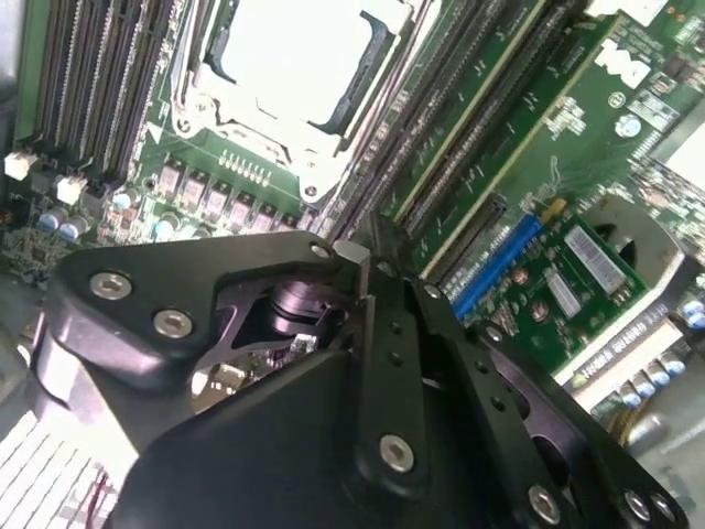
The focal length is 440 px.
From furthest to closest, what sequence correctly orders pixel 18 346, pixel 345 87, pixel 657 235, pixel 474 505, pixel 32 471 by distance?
pixel 32 471, pixel 18 346, pixel 345 87, pixel 657 235, pixel 474 505

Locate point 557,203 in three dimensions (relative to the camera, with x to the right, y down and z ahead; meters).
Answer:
(0.082, -0.023, 0.173)

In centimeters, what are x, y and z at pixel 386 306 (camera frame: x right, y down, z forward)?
(0.8, 1.1, 10.5)

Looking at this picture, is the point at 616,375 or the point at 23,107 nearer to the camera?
the point at 23,107

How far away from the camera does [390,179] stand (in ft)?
0.582

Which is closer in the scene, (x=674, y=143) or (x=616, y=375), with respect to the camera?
(x=674, y=143)

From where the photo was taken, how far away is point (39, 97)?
0.166 m

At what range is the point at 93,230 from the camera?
20.0 cm

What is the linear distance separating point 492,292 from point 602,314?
0.059 m

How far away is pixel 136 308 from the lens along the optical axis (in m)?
0.072

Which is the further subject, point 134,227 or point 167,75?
point 134,227

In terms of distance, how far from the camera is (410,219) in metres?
0.186

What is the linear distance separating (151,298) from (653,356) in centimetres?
21.6

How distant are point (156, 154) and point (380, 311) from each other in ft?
0.423

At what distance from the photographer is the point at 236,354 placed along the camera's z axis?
0.334ft

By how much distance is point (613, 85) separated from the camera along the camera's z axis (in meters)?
0.156

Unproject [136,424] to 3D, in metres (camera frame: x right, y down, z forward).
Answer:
(-0.032, 0.024, 0.065)

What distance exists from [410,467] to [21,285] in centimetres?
23.1

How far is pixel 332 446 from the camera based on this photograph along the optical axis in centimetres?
6.8

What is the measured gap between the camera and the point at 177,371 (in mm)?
70

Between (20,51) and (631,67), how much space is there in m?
0.222

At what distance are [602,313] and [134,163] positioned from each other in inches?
7.16

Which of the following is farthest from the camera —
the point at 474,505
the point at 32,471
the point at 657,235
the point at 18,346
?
the point at 32,471
